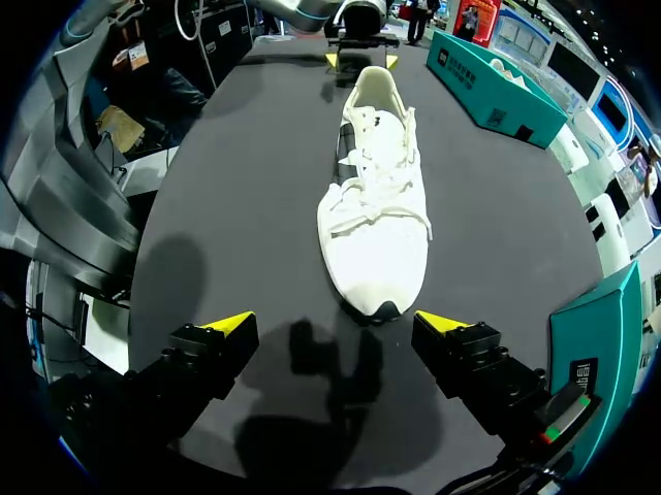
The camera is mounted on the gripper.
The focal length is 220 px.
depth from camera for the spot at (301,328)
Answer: 20.3 centimeters
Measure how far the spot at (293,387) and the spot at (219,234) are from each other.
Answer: 19.6 centimeters
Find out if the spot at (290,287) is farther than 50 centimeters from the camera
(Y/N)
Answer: N
